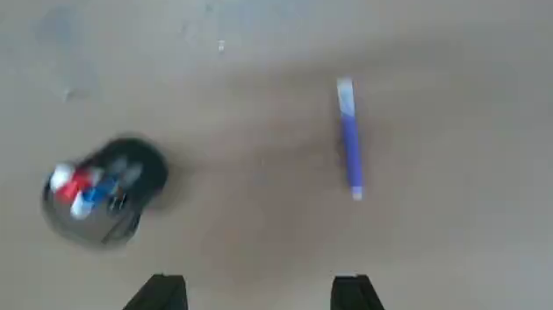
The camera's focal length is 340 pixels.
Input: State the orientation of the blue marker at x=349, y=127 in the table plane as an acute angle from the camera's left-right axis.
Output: 80 deg.
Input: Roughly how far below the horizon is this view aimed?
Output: 69 deg.
